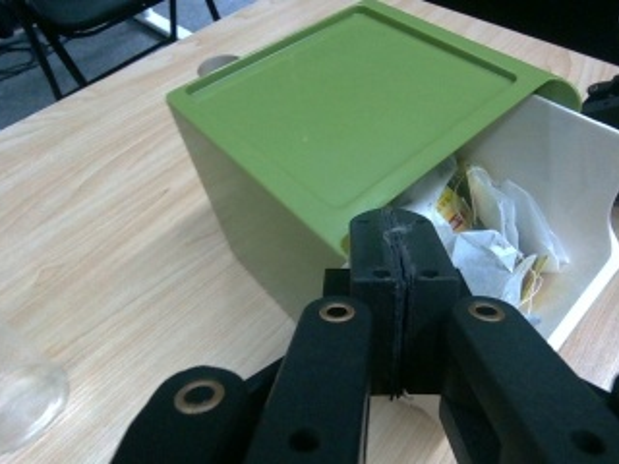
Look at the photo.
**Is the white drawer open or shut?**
Open

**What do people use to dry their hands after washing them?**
A towel

**How far back from the lens is the spot at pixel 351,362? (in centimetres) Number only.**
6.1

**How far from the camera would you say the tea bags at pixel 498,232 is? (in centimetres) Number only.**
20.1

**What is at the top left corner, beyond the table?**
It's a dark chair with black metal legs.

**Does the spot at pixel 380,225 or the spot at pixel 28,66 sit farther from the camera?**
spot at pixel 28,66

**How far is the spot at pixel 469,211 from me, looking through this camera? (in centimetres) Number only.**
23.1

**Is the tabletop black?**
No, it's light wood.

